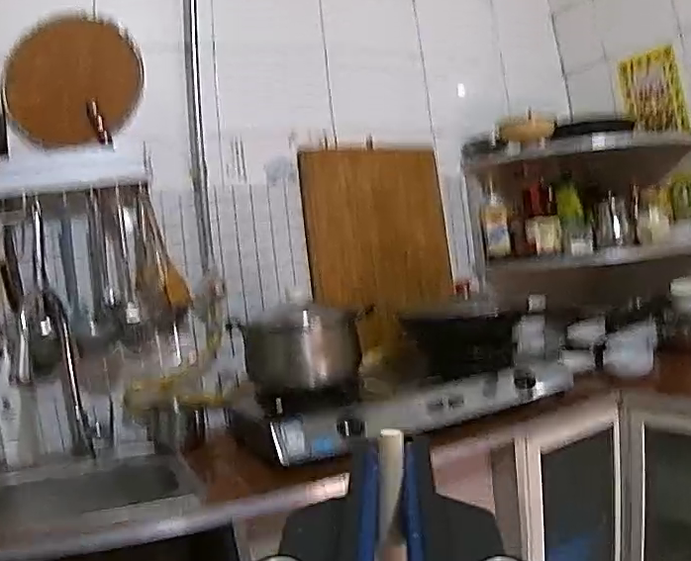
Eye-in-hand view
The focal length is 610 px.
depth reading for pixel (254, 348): 1.2 metres
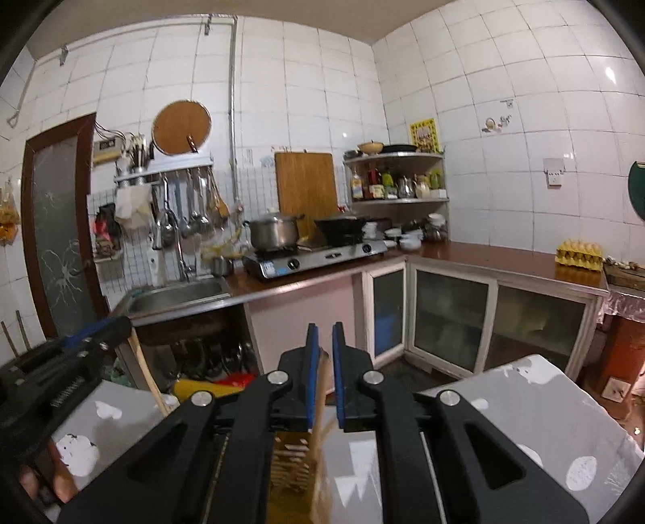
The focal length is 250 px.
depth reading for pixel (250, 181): 1.4 metres
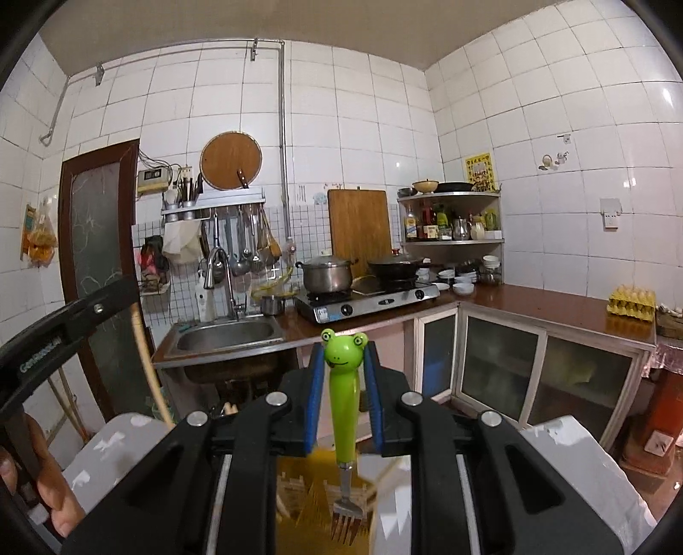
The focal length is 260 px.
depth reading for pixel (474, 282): 1.7 metres
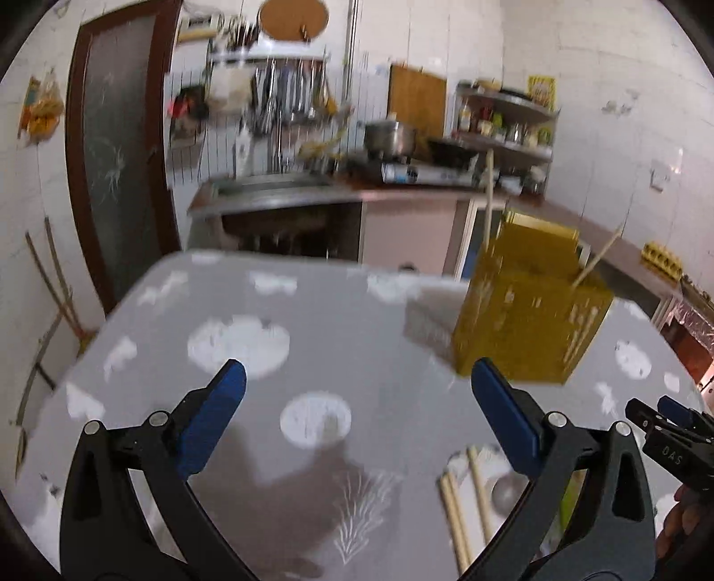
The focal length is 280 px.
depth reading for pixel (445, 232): 1.3 metres
